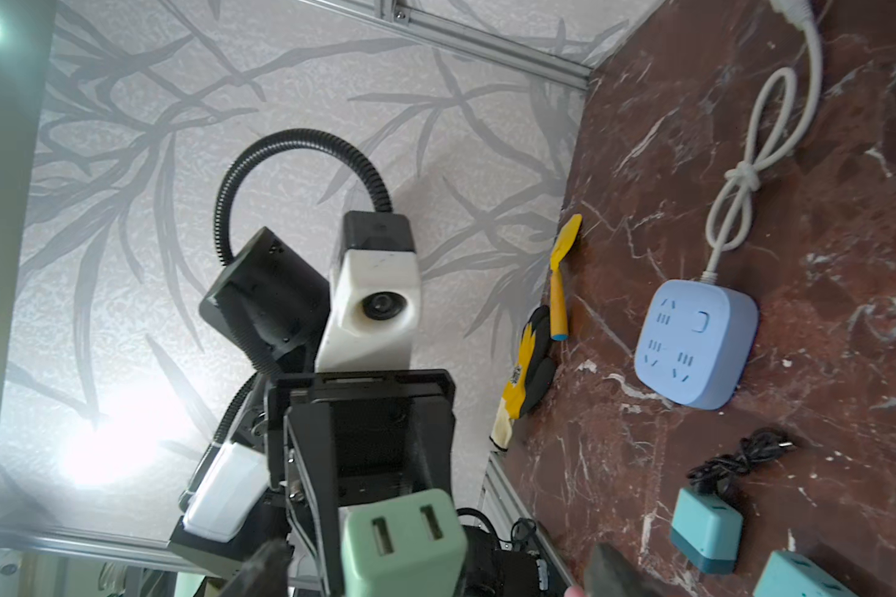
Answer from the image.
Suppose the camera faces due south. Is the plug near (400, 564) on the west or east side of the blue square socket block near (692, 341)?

east

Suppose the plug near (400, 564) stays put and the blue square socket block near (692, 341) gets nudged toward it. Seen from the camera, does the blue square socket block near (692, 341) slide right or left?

left

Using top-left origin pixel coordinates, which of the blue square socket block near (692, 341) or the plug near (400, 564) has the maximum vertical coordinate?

the plug

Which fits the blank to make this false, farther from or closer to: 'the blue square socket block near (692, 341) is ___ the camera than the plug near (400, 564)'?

closer to

